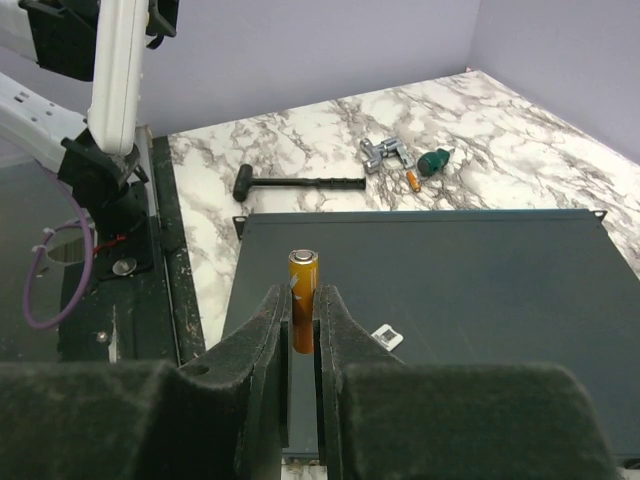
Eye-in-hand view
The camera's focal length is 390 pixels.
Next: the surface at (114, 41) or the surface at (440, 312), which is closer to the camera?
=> surface at (114, 41)
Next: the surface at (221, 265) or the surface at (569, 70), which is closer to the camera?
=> surface at (221, 265)
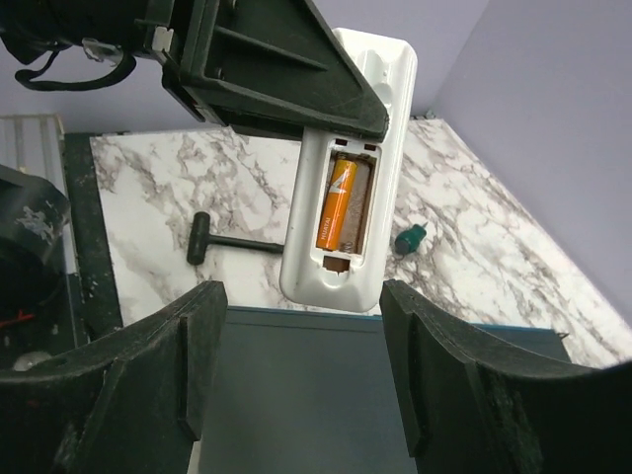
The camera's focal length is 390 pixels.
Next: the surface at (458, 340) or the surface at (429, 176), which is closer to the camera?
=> surface at (458, 340)
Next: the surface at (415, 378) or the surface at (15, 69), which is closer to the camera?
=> surface at (415, 378)
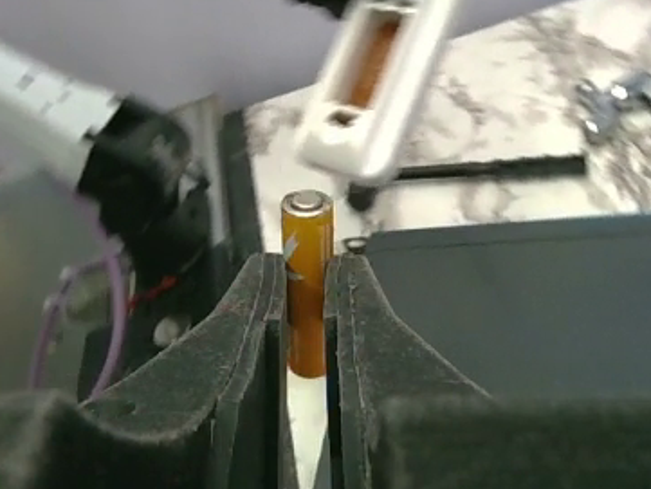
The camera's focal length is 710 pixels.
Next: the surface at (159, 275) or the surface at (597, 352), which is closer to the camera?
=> surface at (597, 352)
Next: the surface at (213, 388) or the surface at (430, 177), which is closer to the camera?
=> surface at (213, 388)
